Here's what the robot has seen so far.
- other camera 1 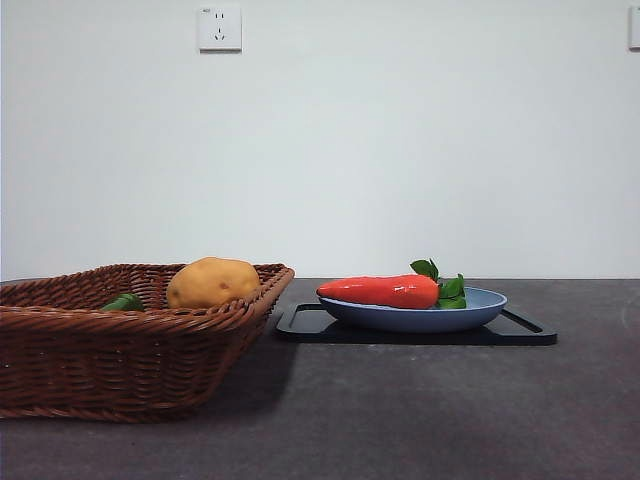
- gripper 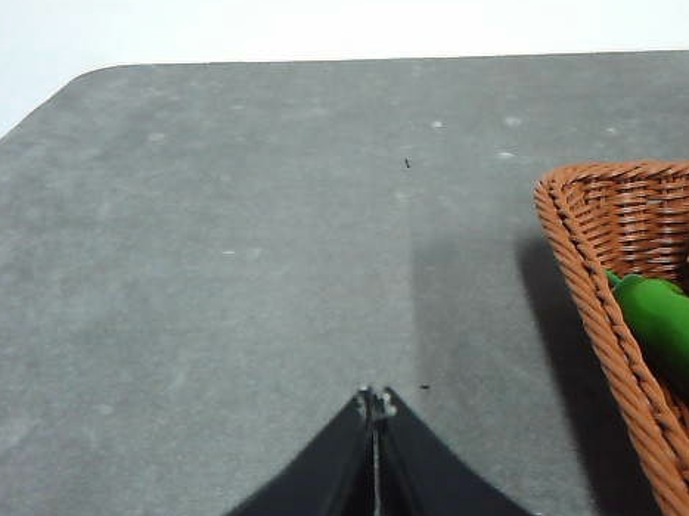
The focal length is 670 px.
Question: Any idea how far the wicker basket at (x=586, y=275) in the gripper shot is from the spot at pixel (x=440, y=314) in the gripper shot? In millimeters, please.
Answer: 100

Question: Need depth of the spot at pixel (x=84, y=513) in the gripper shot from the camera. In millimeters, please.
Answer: 256

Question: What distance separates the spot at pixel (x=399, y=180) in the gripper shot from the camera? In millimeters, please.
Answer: 491

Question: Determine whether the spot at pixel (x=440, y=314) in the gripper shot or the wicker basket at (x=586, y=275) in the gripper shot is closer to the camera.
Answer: wicker basket at (x=586, y=275) in the gripper shot

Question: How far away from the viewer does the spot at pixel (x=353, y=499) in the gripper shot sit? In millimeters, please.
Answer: 97

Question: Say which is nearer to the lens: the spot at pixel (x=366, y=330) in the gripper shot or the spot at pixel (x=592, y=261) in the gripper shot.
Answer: spot at pixel (x=592, y=261) in the gripper shot

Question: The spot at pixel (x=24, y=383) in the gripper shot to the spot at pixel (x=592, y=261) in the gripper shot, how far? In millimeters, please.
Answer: 262

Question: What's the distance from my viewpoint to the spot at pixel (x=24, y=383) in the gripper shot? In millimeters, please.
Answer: 320

